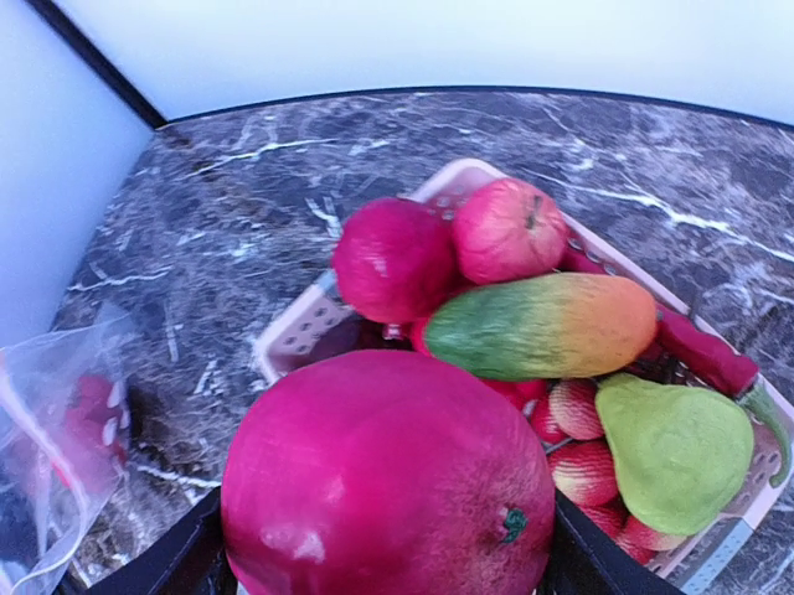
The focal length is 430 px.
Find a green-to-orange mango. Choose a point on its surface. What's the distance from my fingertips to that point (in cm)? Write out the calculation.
Where the fingertips would meet: at (387, 513), depth ≈ 9.4 cm
Green-to-orange mango: at (563, 325), depth ≈ 17.4 cm
Forward = object depth − fingertip depth = 17.4 − 9.4 = 8.0 cm
Right of the fingertips ≈ 7.7 cm
Down from the fingertips ≈ -4.0 cm
Distance = √(forward² + right² + down²) = √(8.0² + 7.7² + (-4.0)²) = 11.8 cm
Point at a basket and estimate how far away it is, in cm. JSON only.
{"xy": [690, 567], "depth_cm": 14.9}
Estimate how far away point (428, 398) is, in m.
0.075
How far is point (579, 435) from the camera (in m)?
0.209
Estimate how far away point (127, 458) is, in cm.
39.1
